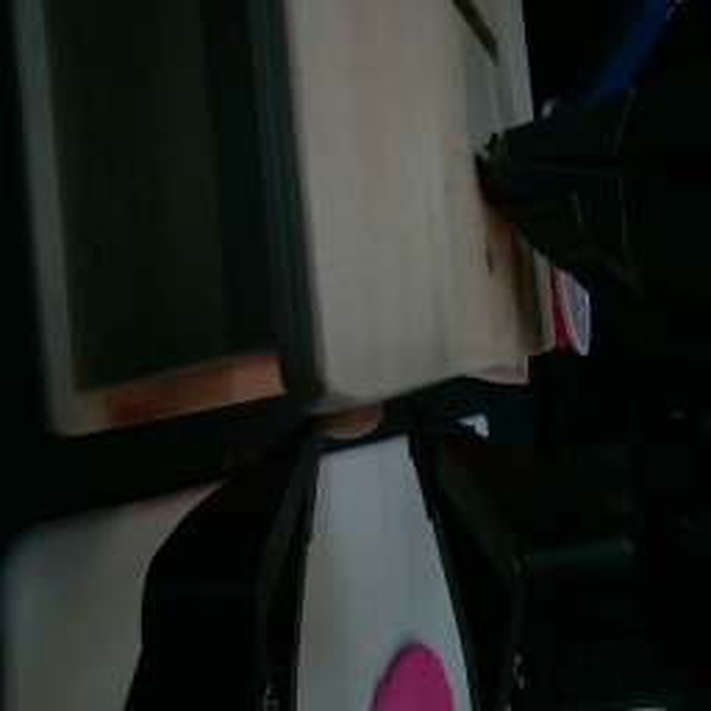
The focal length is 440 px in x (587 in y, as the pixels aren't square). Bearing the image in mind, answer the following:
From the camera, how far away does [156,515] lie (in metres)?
0.141

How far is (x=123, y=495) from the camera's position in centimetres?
13.4

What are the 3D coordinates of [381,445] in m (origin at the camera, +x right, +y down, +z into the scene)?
(0.013, 0.035, 0.244)

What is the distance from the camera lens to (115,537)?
13.0 centimetres

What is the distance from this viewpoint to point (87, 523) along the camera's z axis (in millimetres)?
125

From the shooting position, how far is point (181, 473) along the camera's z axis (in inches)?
5.89

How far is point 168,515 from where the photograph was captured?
0.470 feet

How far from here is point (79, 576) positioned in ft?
0.395

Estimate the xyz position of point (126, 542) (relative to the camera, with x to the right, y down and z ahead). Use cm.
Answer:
(-7.1, 4.2, 13.2)

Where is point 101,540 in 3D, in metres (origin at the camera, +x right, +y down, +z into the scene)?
(-0.076, 0.039, 0.127)

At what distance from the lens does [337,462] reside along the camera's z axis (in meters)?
0.214

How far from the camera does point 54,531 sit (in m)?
0.118
